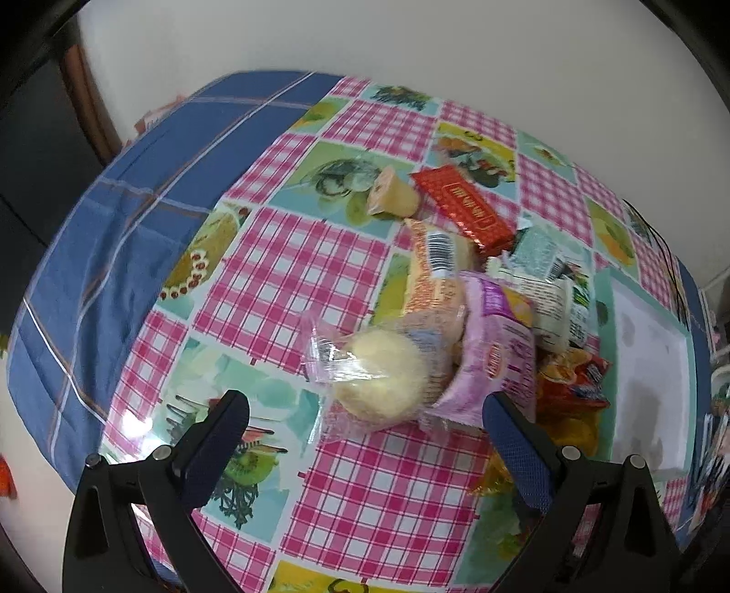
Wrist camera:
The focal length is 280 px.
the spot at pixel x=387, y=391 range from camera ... 0.15 meters
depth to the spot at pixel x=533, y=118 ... 0.32 meters
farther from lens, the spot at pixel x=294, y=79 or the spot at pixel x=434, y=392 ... The spot at pixel x=294, y=79
